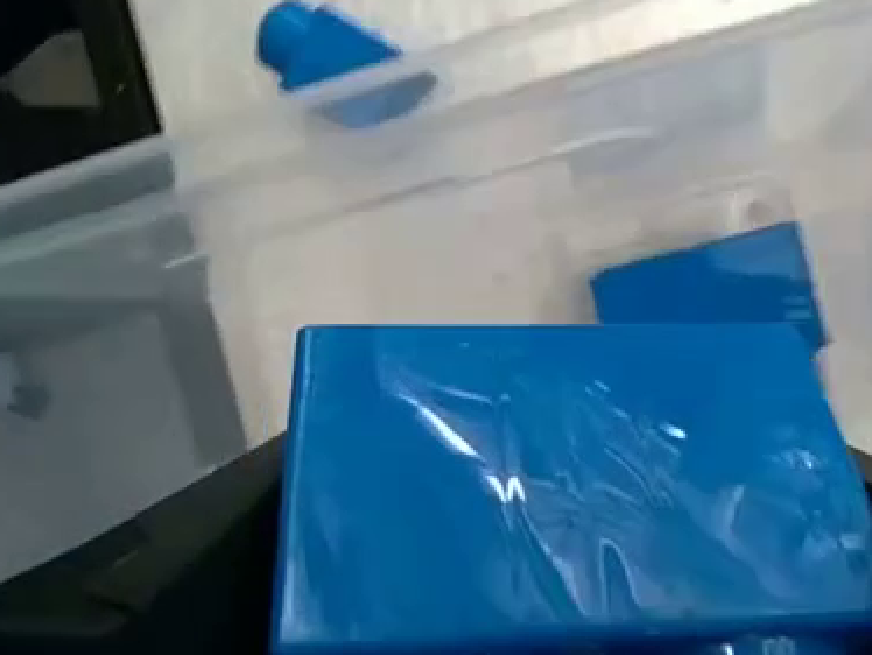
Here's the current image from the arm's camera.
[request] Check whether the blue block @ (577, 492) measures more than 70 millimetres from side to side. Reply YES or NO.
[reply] NO
